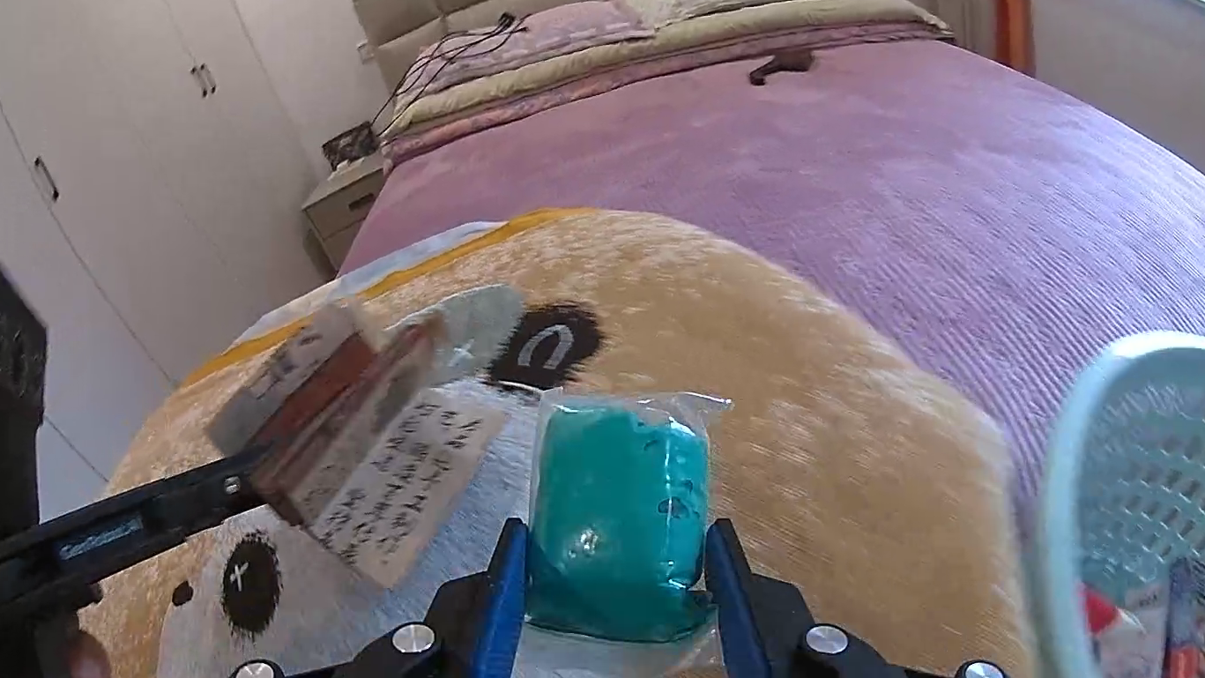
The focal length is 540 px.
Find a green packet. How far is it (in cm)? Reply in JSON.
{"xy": [620, 522], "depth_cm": 11.5}
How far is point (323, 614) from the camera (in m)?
0.18
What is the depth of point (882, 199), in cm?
61.2
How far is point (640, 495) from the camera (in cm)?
11.7
